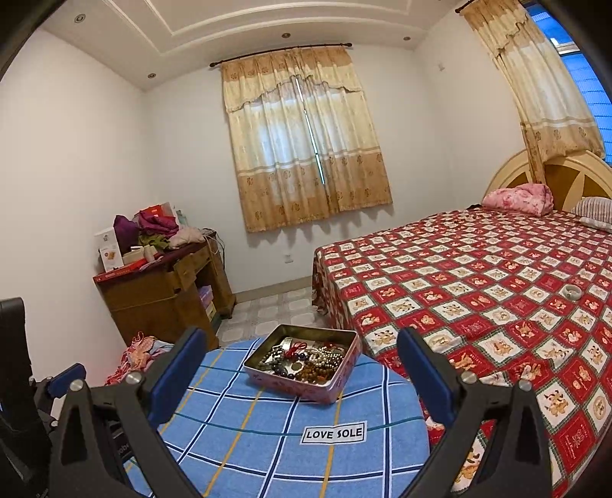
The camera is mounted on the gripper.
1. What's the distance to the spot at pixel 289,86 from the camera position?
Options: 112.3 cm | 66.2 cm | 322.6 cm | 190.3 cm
190.3 cm
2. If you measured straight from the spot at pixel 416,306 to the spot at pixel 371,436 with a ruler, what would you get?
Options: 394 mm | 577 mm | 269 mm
394 mm
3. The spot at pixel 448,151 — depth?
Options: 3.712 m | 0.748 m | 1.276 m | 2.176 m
2.176 m
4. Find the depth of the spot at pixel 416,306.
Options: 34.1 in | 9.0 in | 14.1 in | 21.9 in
21.9 in
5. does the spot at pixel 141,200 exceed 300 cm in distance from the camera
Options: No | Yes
No
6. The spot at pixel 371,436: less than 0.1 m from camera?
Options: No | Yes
No
